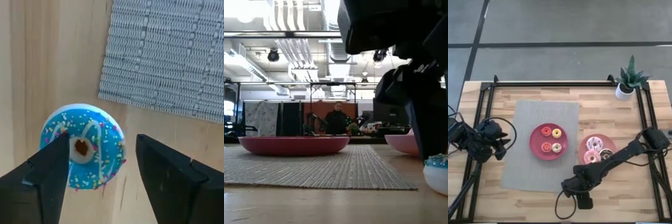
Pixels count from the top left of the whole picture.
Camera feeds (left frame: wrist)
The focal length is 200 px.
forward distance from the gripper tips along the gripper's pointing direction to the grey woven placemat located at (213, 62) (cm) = 1.1
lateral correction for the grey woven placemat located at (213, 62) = right
